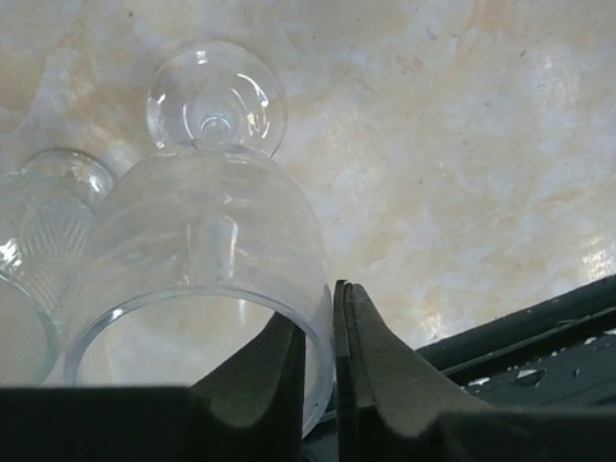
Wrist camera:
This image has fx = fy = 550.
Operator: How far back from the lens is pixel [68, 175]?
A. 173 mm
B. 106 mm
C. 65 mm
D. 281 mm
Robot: D. 281 mm
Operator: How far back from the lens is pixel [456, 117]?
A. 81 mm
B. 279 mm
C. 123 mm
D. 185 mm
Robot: B. 279 mm
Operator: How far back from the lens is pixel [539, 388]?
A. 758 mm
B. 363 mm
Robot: B. 363 mm
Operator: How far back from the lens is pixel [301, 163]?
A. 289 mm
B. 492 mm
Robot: A. 289 mm
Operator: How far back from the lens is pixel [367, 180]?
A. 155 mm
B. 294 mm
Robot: B. 294 mm
